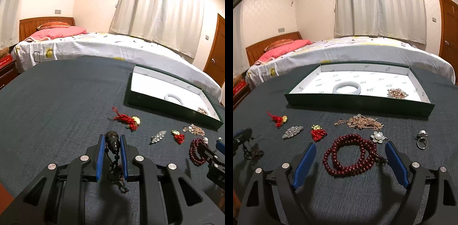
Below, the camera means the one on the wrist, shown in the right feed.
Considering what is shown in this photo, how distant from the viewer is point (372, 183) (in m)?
0.107

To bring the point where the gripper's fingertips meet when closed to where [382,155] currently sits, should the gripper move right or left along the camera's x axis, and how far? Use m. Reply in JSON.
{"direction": "right", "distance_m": 0.044}

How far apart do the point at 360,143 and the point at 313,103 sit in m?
0.134

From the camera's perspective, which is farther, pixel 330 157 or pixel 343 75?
pixel 343 75

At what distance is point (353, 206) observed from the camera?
3.40 inches

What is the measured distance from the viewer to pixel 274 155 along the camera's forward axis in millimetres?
147

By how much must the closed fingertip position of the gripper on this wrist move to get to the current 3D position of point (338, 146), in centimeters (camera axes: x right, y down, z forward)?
(-1.7, 0.8, 2.1)

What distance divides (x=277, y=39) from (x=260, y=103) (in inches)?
71.52

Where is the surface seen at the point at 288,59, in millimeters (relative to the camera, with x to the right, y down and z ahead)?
(-440, -415, 663)

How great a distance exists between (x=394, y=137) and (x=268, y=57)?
1.492m

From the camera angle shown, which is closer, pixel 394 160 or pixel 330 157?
pixel 394 160

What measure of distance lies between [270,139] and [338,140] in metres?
0.146

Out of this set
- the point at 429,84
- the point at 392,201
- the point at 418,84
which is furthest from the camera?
the point at 429,84

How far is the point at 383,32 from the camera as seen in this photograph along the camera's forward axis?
53.14 inches

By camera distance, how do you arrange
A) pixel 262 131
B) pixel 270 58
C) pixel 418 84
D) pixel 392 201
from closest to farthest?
pixel 392 201
pixel 262 131
pixel 418 84
pixel 270 58

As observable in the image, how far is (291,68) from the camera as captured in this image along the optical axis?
687 millimetres

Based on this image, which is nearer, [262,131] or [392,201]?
[392,201]

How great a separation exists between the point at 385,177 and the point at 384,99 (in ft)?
0.397

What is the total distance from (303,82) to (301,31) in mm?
2343

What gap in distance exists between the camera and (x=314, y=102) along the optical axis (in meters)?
0.219

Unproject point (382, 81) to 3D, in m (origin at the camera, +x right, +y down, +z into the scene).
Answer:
(0.103, -0.089, 0.283)

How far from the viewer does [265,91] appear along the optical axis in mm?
368

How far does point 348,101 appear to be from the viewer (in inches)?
7.61

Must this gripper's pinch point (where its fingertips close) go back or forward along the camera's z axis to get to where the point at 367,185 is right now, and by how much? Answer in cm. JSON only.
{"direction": "back", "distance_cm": 2.2}

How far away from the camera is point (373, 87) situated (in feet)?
0.859

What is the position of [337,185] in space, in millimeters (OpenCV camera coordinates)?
(-11, 91, 110)

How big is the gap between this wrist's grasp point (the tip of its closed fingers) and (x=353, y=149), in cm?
2.3
